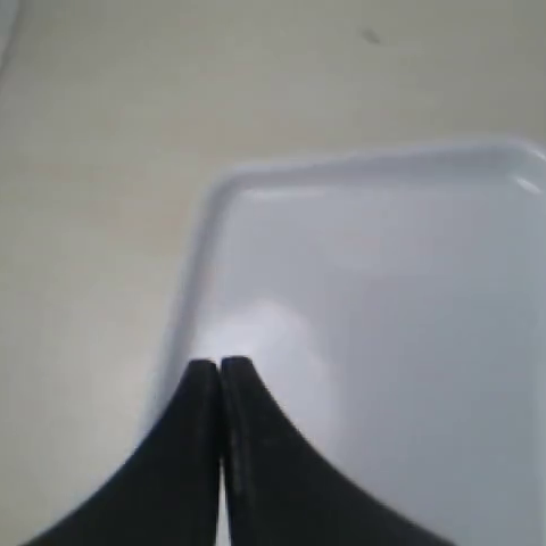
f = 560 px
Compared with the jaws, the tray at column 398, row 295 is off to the right.
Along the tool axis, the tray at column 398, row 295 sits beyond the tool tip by 6 in.
